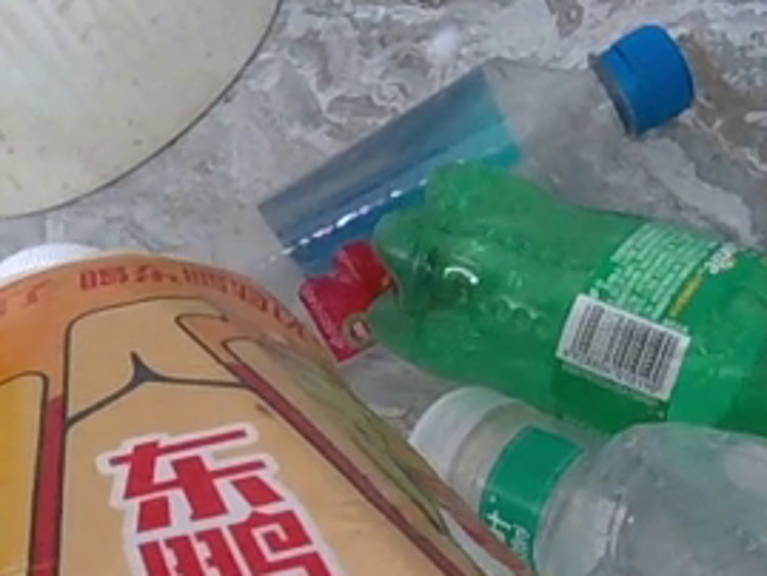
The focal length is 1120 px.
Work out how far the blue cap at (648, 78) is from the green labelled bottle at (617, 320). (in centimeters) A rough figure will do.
Approx. 12 centimeters
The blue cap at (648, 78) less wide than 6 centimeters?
Yes
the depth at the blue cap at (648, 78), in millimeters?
Approx. 346 millimeters
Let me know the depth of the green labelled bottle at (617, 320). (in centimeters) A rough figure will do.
Approx. 27 centimeters
